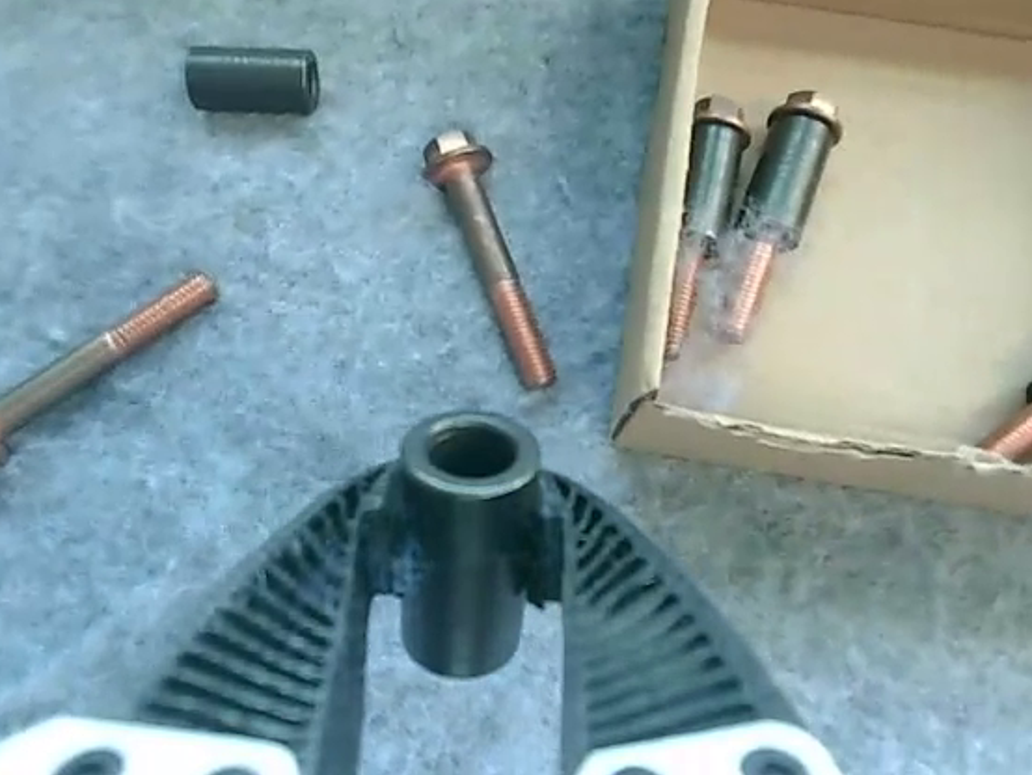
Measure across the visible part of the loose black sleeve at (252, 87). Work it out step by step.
Physical size ≈ 1.7 cm
Edges: (252, 49), (252, 112)
Apparent size = 112 - 49 = 63 px
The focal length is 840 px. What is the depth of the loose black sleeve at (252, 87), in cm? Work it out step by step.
Distance = focal length × physical size / apparent size = 840 × 1.7 / 63 = 22.7 cm
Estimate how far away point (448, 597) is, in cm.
11.8
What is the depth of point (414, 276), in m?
0.23
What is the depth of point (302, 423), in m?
0.22
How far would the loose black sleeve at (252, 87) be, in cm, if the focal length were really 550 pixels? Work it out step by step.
Distance = focal length × physical size / apparent size = 550 × 1.7 / 63 = 14.8 cm
